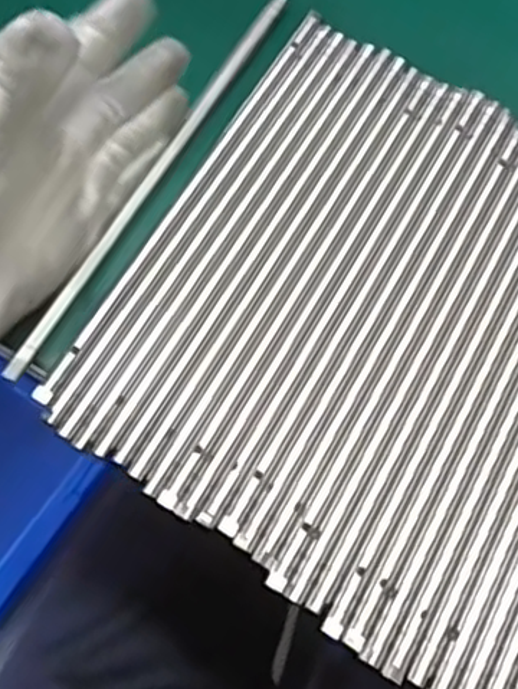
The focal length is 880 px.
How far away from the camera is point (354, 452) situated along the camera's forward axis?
0.340m

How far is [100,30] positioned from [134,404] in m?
0.147

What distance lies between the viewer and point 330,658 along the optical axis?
20.01 inches

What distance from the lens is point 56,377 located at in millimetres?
356

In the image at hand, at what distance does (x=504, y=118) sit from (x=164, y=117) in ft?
0.503

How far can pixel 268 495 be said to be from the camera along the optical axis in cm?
33.7

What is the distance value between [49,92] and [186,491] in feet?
0.507

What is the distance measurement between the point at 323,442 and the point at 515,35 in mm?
315

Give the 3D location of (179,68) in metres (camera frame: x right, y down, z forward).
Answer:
(-0.035, -0.121, 0.369)

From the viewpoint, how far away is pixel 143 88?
0.363m

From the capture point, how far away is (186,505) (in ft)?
1.108

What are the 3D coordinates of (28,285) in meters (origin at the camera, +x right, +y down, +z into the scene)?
(-0.091, -0.024, 0.347)

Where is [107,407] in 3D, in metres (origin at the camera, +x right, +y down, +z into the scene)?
(-0.060, 0.023, 0.353)

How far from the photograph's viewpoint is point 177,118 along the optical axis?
38.2cm

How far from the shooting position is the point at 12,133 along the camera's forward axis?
0.294m

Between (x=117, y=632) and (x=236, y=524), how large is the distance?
20.4cm

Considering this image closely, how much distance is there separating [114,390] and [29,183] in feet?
0.291

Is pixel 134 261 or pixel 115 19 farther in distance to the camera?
pixel 134 261

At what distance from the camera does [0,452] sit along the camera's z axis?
105.9cm
